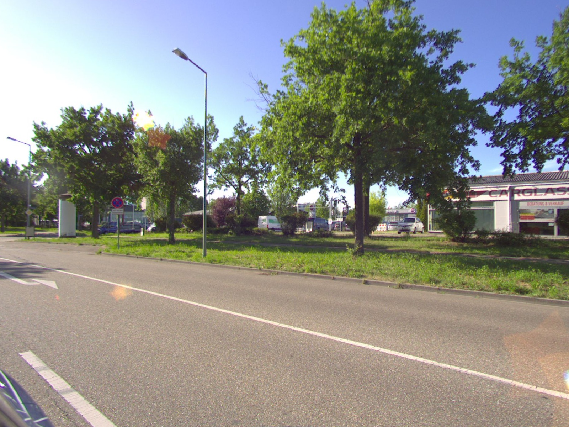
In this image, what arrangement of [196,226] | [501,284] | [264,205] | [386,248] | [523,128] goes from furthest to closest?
[264,205], [196,226], [386,248], [523,128], [501,284]

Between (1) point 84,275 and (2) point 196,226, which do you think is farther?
(2) point 196,226

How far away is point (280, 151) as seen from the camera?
12.6 meters

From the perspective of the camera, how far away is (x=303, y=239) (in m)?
26.4

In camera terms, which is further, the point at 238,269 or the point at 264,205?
the point at 264,205

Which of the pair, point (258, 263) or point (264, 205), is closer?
point (258, 263)

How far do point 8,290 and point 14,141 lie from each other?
29.3 metres

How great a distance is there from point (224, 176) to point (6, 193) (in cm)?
4451

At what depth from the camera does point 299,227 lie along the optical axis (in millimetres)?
27971

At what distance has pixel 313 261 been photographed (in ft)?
42.1

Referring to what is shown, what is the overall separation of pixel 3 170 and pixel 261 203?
3819cm

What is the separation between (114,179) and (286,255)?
20124 mm

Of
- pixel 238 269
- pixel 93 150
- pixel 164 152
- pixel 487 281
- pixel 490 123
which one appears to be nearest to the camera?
pixel 487 281

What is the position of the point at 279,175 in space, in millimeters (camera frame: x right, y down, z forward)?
(-208, -1580, 15279)

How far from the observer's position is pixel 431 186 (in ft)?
35.4

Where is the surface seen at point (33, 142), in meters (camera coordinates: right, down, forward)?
(-19.32, -5.33, 27.87)

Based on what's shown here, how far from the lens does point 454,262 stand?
11920mm

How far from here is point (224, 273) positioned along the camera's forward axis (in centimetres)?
1248

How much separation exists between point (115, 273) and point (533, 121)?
1684cm

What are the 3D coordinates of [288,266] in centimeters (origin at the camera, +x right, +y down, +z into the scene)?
(15, 181, 1249)

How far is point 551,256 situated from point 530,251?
4.96 feet

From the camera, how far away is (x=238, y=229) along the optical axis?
101 feet

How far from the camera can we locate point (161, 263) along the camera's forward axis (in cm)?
1583
